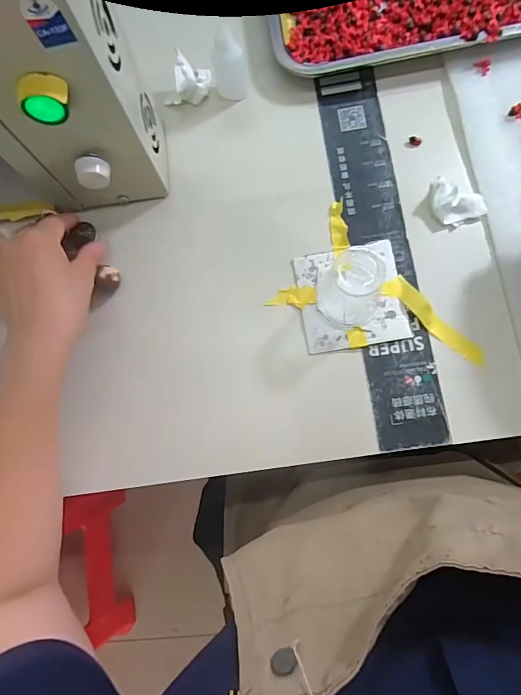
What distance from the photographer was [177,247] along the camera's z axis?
41.6cm

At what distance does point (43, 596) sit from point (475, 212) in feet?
1.53

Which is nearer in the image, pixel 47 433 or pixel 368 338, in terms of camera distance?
pixel 47 433

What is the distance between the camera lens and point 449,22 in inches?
15.61

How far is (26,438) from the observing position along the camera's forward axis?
0.31 m

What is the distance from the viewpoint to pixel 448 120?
0.41 metres

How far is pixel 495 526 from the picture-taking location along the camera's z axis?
0.23m

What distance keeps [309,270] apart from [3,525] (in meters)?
0.31

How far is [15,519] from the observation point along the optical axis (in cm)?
29.9

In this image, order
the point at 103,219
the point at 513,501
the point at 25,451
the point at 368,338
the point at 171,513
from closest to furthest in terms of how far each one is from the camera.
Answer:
the point at 513,501, the point at 25,451, the point at 368,338, the point at 103,219, the point at 171,513

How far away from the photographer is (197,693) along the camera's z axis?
0.677ft

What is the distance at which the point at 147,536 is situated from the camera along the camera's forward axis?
113.4 centimetres

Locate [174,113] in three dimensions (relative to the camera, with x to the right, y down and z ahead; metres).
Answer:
(-0.087, -0.238, 0.427)

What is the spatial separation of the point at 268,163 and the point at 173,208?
107mm

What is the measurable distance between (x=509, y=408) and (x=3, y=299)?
1.359ft

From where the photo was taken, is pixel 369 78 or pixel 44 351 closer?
pixel 44 351

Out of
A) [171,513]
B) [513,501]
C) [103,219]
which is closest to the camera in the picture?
[513,501]

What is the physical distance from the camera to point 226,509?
0.53m

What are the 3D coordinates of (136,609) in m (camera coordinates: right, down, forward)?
(-0.319, 0.671, 1.079)

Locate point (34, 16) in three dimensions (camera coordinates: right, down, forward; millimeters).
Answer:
(-123, -180, 229)

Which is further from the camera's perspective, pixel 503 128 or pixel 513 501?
pixel 503 128

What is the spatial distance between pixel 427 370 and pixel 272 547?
0.645ft

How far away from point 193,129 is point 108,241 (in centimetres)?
14.6
